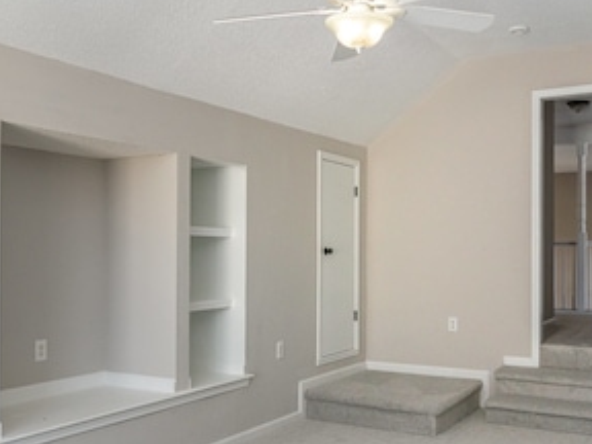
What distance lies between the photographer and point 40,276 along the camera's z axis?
13.6 ft

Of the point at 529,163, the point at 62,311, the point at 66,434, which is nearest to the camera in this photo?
the point at 66,434

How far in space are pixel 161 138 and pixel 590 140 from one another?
5824 millimetres

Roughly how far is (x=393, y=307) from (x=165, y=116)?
2.91 meters

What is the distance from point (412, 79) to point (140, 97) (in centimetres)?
246

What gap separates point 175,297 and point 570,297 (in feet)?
19.2

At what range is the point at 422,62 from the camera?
210 inches

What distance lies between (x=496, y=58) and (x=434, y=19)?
3.16m

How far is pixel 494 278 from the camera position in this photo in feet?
18.2

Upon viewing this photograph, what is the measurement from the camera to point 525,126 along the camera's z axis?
5.45 metres

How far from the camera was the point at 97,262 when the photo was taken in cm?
447

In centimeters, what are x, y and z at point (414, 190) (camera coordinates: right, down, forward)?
(105, -28, 593)

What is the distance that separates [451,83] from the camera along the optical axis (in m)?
5.78

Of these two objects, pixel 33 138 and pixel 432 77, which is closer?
pixel 33 138

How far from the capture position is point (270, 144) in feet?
16.2

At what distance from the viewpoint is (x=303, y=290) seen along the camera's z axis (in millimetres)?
5275

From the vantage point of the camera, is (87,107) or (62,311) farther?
(62,311)

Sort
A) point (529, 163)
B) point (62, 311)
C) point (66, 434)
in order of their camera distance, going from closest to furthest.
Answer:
1. point (66, 434)
2. point (62, 311)
3. point (529, 163)

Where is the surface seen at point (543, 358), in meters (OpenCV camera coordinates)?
(2.01, 1.11, 5.33)

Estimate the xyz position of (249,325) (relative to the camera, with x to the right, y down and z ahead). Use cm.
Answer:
(-32, 73, 472)

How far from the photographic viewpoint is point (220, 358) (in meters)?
4.76

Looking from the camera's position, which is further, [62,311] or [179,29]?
[62,311]

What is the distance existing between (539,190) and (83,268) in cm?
353
